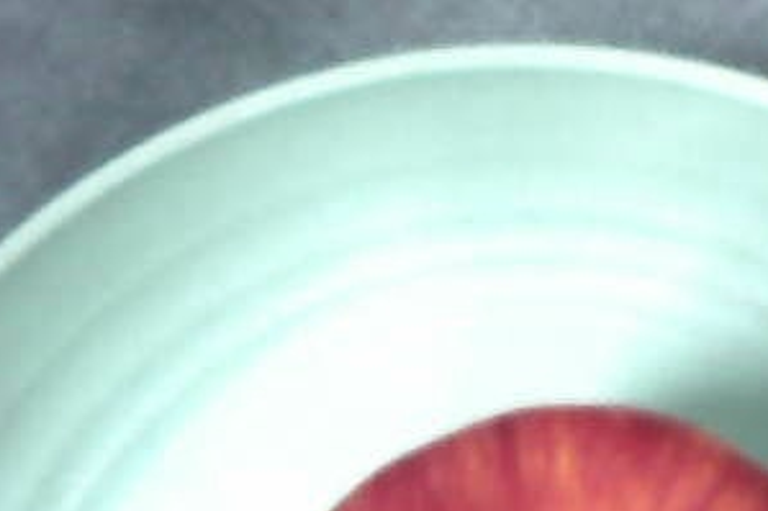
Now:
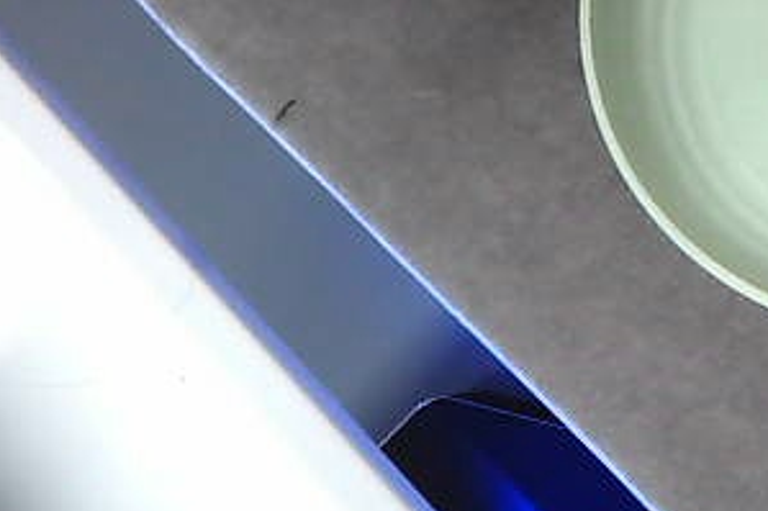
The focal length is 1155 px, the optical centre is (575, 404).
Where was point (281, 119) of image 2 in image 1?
out of view
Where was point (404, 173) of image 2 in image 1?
out of view
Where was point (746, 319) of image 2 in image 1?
out of view
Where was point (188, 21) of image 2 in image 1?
out of view
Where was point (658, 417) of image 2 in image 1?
out of view
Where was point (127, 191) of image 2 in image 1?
out of view
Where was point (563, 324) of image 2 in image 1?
out of view
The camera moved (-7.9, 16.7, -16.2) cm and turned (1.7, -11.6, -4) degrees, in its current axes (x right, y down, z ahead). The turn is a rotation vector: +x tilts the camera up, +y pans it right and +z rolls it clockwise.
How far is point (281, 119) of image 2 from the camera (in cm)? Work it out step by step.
In image 1: out of view, so can't triangulate
Depth by eye ≈ 37.4 cm
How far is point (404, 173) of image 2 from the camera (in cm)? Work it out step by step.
In image 1: out of view, so can't triangulate
Depth by eye ≈ 36.0 cm
